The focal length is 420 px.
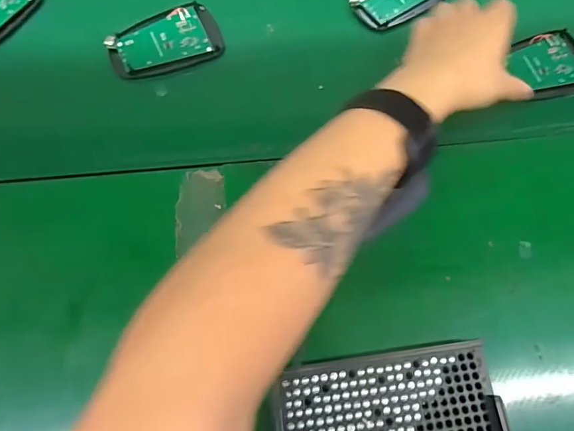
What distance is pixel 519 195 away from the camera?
312 millimetres

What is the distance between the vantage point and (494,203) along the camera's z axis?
310 mm

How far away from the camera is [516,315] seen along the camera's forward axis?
287 mm

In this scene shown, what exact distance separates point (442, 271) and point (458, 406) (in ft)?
0.296

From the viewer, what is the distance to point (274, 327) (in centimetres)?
16.3

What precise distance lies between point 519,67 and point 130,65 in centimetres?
34.8

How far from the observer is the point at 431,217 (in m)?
0.306

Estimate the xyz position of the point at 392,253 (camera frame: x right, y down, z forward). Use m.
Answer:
(0.079, 0.028, 0.303)

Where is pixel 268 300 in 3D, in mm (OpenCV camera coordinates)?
(-6, 32, 160)

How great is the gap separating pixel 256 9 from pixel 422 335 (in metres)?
0.335

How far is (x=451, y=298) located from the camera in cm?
29.7

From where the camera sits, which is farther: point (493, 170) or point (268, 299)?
point (493, 170)

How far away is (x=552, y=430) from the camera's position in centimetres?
25.5

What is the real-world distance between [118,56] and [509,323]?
0.389 m

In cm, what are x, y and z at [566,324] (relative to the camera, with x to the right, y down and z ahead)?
(19.7, 7.6, 28.2)

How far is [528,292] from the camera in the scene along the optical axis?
0.290 metres

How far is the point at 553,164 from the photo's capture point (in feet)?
1.045

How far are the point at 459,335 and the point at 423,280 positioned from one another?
4.5 centimetres

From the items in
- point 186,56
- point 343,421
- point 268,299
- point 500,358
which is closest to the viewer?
point 268,299

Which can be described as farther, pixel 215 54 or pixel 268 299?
pixel 215 54

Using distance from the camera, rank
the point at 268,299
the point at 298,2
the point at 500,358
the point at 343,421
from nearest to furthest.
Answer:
the point at 268,299 < the point at 343,421 < the point at 500,358 < the point at 298,2

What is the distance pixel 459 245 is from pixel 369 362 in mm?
110

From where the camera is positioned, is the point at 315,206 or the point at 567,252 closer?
the point at 315,206
